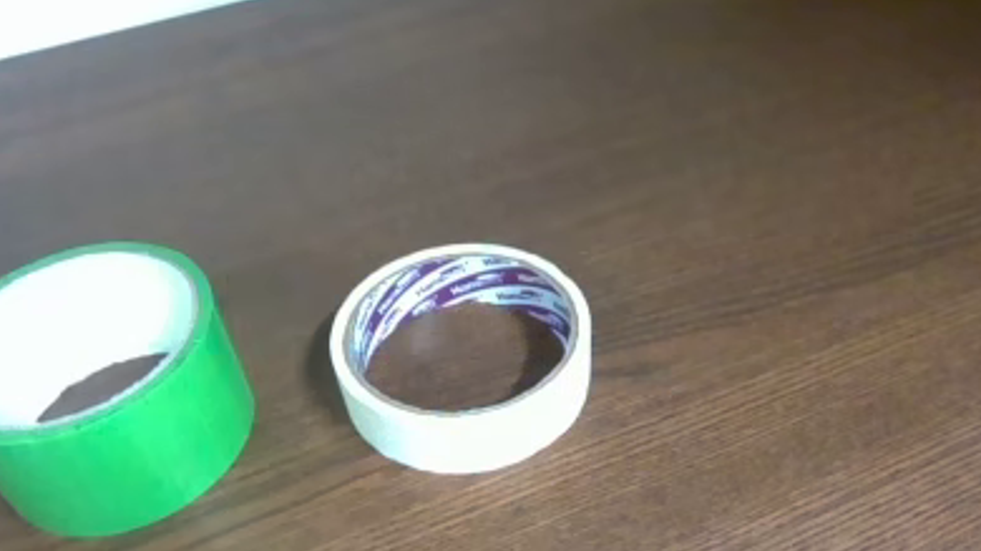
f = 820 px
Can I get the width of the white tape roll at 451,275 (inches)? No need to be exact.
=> roughly 3 inches
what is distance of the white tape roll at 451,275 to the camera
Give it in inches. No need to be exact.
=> roughly 12 inches
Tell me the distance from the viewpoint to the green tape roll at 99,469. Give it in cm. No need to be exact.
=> roughly 24 centimetres
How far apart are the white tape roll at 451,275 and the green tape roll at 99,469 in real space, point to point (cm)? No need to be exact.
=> roughly 14 centimetres
